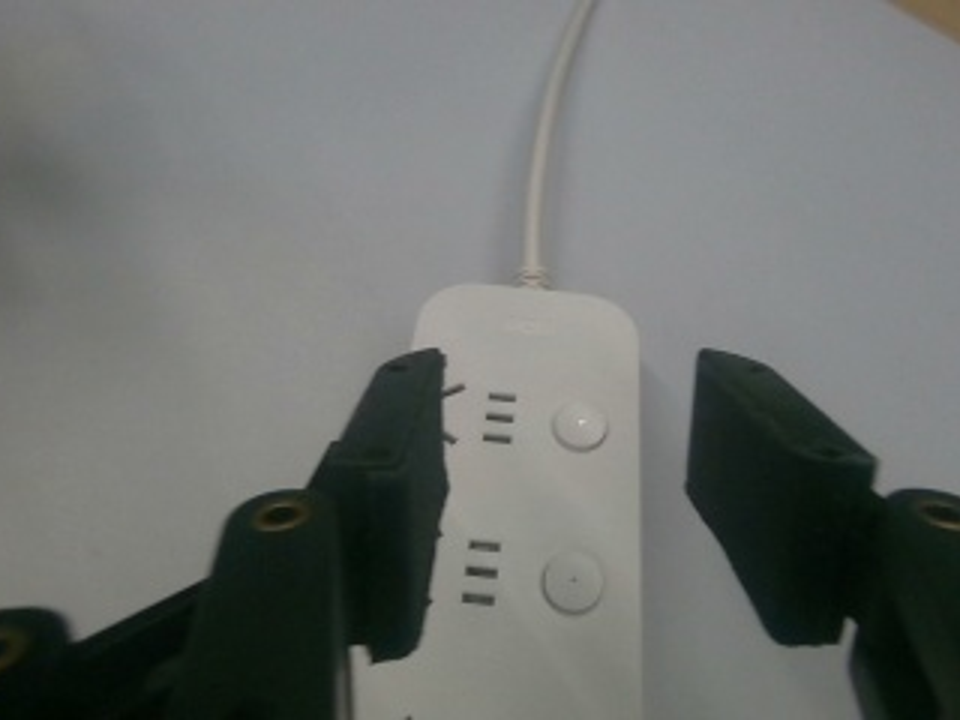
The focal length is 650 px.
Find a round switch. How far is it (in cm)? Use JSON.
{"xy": [574, 574], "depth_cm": 15.7}
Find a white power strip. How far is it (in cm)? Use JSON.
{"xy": [532, 649], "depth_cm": 14.9}
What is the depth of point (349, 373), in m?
0.224
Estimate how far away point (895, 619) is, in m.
0.060
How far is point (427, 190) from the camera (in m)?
0.272
